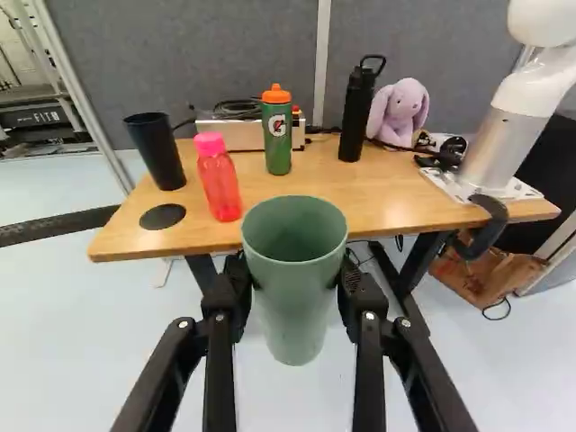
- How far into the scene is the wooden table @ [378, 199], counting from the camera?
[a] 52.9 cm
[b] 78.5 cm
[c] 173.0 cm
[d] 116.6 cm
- a
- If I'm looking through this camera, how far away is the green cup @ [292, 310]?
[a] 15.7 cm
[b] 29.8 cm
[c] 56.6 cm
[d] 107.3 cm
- a
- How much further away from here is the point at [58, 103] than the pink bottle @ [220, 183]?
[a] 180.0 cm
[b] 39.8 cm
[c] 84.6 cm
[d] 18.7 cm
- a
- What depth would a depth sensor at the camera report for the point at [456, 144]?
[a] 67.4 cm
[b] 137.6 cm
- a
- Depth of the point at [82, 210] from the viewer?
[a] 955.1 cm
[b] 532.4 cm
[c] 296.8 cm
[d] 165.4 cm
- d
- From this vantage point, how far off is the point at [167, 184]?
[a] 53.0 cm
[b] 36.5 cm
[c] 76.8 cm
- a
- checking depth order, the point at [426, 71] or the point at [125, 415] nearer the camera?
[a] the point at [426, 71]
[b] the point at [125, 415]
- b
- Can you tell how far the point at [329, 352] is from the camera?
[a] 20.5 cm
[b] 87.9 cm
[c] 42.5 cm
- b
